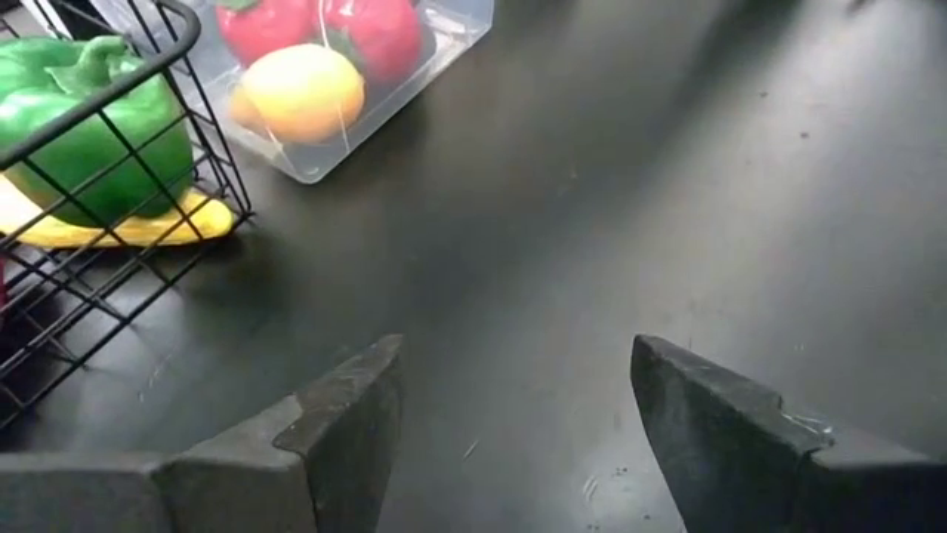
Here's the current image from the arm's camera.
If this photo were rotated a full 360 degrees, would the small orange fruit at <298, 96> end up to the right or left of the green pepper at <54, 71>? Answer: Right.
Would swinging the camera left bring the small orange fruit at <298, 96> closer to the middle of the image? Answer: Yes.
